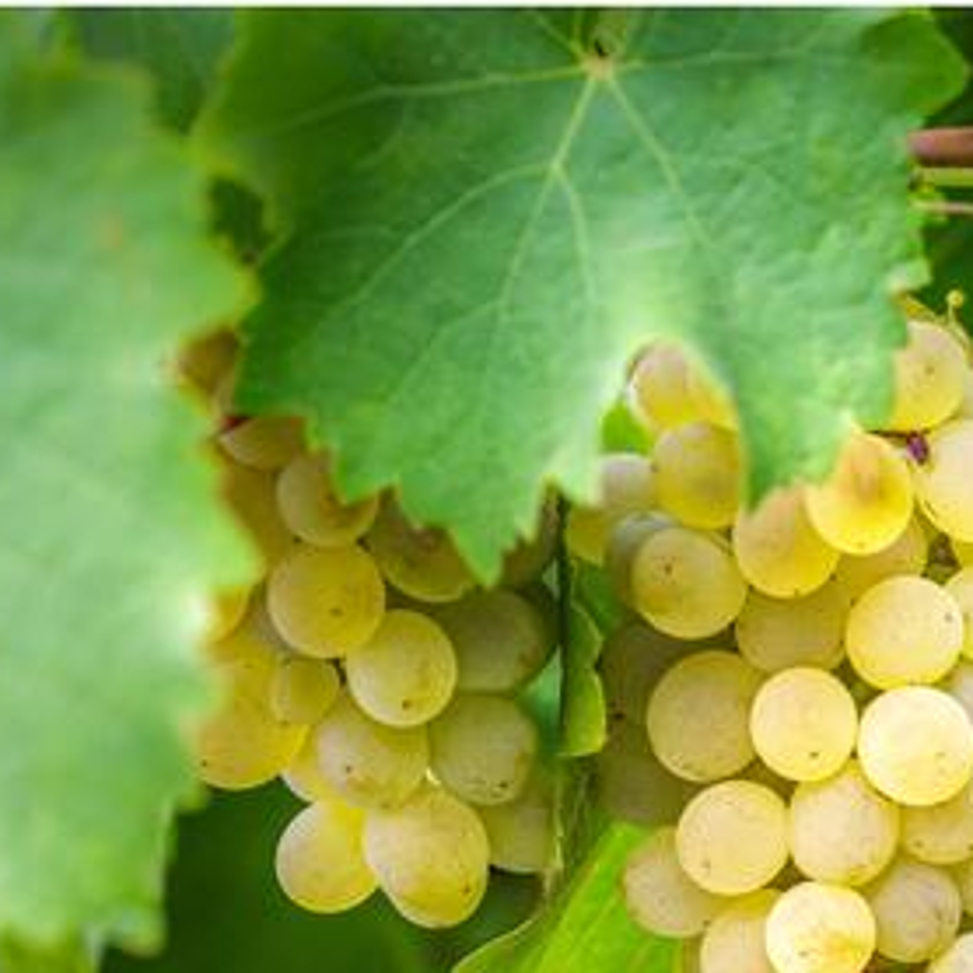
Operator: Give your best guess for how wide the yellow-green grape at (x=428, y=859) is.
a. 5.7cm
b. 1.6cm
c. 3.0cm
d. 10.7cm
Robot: b.
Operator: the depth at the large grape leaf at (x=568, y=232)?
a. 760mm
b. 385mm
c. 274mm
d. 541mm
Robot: d.
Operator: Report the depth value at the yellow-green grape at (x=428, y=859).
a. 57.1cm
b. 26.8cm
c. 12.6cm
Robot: a.
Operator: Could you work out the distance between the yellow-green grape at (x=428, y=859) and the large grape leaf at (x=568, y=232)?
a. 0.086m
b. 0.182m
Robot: a.
